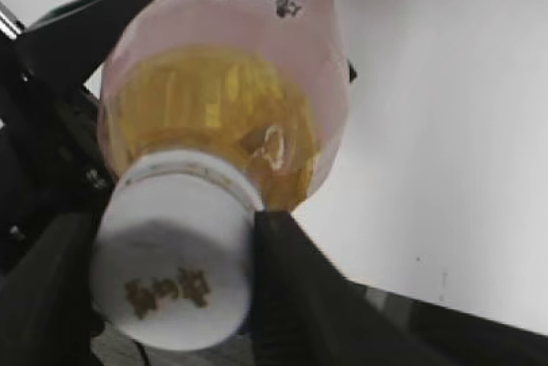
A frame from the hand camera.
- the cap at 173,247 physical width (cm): 2.6
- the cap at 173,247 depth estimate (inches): 4.3
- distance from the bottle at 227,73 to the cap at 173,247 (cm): 4.4
